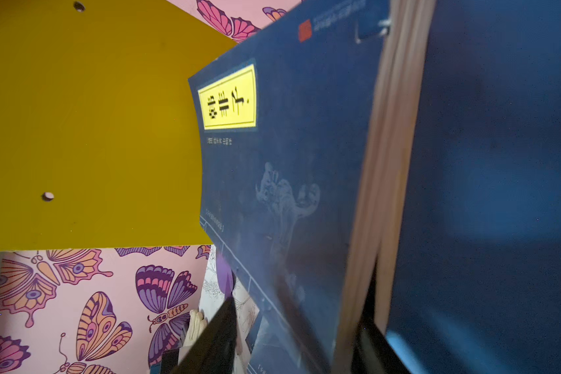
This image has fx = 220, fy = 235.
Operator: Approach-axis distance from fingertips to the book at pixel (307, 99), please. Answer in a sentence.
Robot: Moving straight along its axis, the tool tip reaches the level of the book at pixel (307, 99) after 0.026 metres.
Operator: For this frame, decide whether the end effector is aligned with the book at pixel (307, 99) to within 0.05 metres. Answer yes or no.
Robot: no
Operator: What forward distance along the gripper's pointing direction separates the fingertips from the yellow label at pixel (227, 99)? Answer in a sentence.
Robot: In the gripper's forward direction, the gap from the tips to the yellow label at pixel (227, 99) measures 0.093 metres.
Operator: Which way, up or down in its own camera frame, should the end effector shift to point directly at the yellow label at pixel (227, 99)? Answer in a sentence.
Robot: Pointing the TCP at the yellow label at pixel (227, 99) means moving it in the image up.
Operator: How far do I shift left or right to line up with the yellow label at pixel (227, 99)? Answer in a sentence.
Robot: In the left-right direction, the yellow label at pixel (227, 99) is displaced from the claw by 0.038 metres left.
